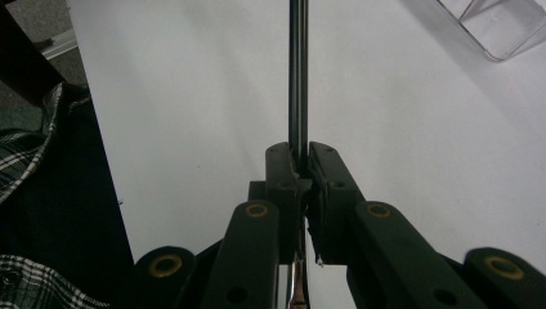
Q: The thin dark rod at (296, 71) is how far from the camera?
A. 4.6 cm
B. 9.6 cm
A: B.
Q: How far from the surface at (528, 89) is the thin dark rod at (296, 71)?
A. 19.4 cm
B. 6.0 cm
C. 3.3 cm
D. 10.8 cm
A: A.
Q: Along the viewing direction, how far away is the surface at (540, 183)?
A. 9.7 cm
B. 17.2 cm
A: B.
